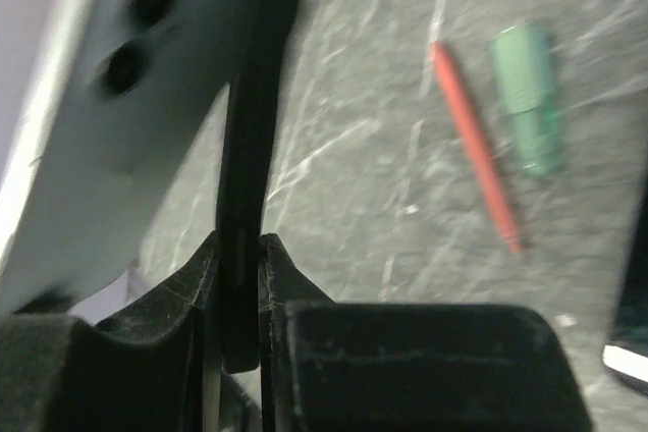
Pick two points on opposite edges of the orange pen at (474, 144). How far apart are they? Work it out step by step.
Actual size ≈ 14.3 cm
Opposite edges: (434, 42), (518, 253)
Size in pixels = √((518 − 434)² + (253 − 42)²) = 227 px
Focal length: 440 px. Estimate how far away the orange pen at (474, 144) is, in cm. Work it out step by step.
Distance = focal length × actual size / size in pixels = 440 × 14.3 / 227 = 27.7 cm
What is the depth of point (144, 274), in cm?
74.2
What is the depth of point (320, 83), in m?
0.39
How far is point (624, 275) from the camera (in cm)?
21.1
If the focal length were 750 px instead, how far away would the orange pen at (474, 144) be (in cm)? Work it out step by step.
Distance = focal length × actual size / size in pixels = 750 × 14.3 / 227 = 47.2 cm
